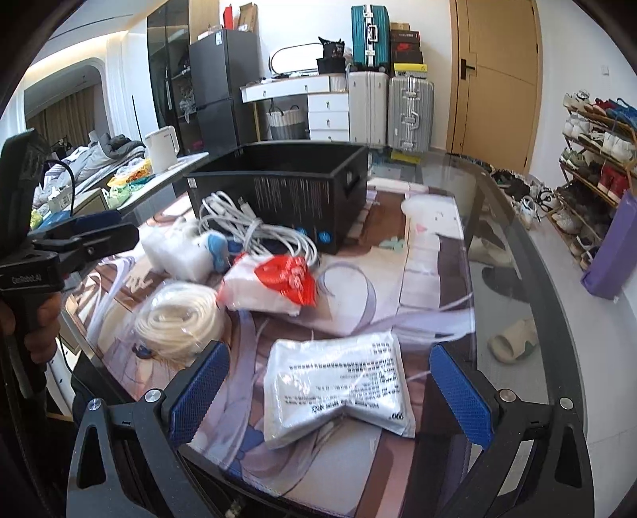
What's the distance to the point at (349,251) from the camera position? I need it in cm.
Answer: ~22.1 cm
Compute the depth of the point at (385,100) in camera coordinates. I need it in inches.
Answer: ~57.4 in
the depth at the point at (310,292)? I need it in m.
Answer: ~0.148 m
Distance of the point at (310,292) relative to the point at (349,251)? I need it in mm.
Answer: ~85 mm
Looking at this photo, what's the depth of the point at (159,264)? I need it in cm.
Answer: ~19.1 cm
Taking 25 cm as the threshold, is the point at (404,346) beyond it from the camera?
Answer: no
